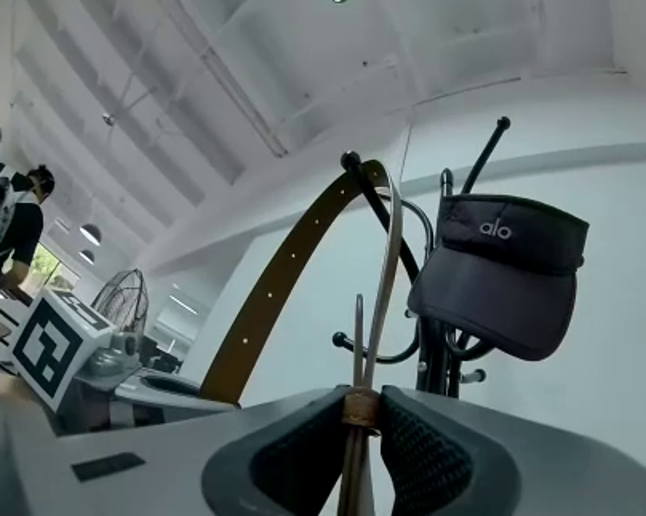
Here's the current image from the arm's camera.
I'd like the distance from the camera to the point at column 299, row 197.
151.3cm.
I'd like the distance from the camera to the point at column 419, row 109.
145.6cm.
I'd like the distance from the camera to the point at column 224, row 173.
309.7cm.
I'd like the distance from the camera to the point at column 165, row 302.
383.2cm.
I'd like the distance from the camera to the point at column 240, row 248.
190.4cm.
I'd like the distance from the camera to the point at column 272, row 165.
254.0cm.
